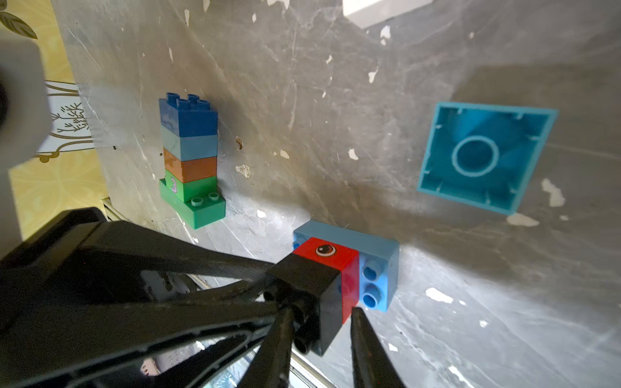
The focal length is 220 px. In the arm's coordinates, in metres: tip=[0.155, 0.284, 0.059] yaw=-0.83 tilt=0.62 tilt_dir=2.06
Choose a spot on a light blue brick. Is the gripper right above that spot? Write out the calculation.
Light blue brick: pixel (197, 147)
Where the gripper would land: (318, 319)
Offset right in the picture ~ -0.149 m
Offset up in the picture ~ 0.056 m
Picture right, in the arm's axes = (cos(yaw), sin(yaw)) = (cos(-0.83), sin(-0.83)) = (0.675, -0.738)
Picture up, in the arm's axes = (-sin(yaw), cos(yaw)) = (0.738, 0.675)
Move = offset right * picture right + offset up * picture up = -0.149 * (0.675, -0.738) + 0.056 * (0.738, 0.675) = (-0.059, 0.148) m
Target = tip + move = (0.155, 0.284) + (-0.059, 0.148) = (0.096, 0.432) m
Distance to move = sqrt((-0.059)**2 + 0.148**2) = 0.159 m
Lined up (within 0.02 m)? 0.159 >= 0.02, so no
